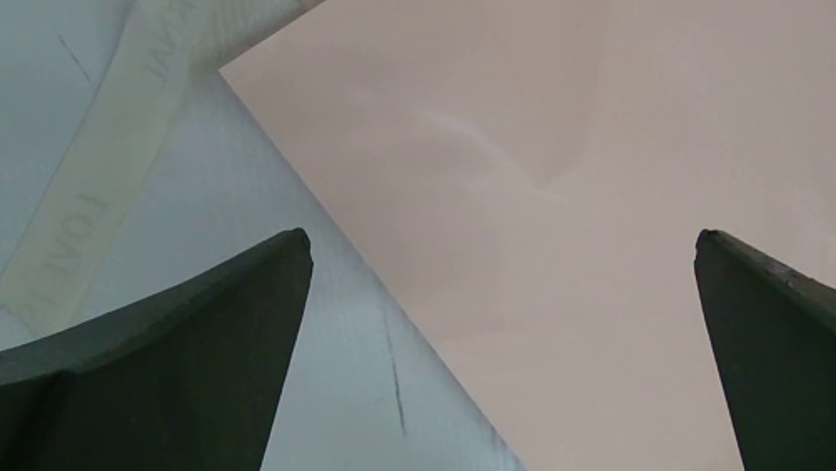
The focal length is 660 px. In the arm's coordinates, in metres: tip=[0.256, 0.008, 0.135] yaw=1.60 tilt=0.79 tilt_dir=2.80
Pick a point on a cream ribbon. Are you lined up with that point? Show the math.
Cream ribbon: pixel (137, 94)
Going straight down, the gripper lands at: (400, 168)
Error right in the picture ≈ -0.092 m
Error up in the picture ≈ 0.032 m
Picture right, in the arm's axes = (cos(yaw), sin(yaw)) = (cos(1.60), sin(1.60)) = (-0.029, 1.000)
Picture up, in the arm's axes = (-sin(yaw), cos(yaw)) = (-1.000, -0.029)
Move = error right × picture right + error up × picture up = -0.092 × (-0.029, 1.000) + 0.032 × (-1.000, -0.029) = (-0.029, -0.093) m
Target = tip + move = (0.256, 0.008) + (-0.029, -0.093) = (0.227, -0.085) m
Length of the move = √((-0.029)² + (-0.093)²) = 0.097 m
Lined up (within 0.02 m)? 0.097 ≥ 0.02, so no
